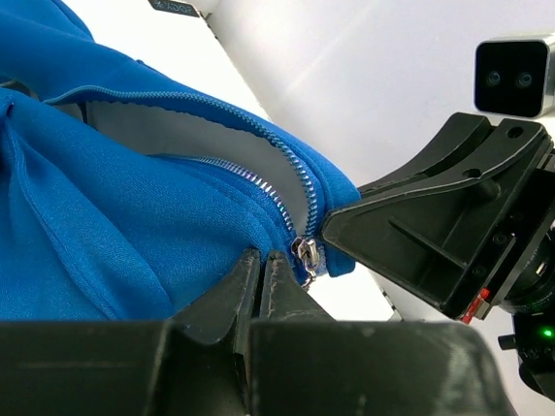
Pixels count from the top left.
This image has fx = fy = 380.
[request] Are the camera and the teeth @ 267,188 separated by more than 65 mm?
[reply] yes
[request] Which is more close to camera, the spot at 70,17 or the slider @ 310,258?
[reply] the slider @ 310,258
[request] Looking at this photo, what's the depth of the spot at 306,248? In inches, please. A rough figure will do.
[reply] around 6 in
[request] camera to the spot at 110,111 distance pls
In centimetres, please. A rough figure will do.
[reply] around 20 cm
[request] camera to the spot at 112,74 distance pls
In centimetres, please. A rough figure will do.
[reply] around 25 cm
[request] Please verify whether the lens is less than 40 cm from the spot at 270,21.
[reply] no
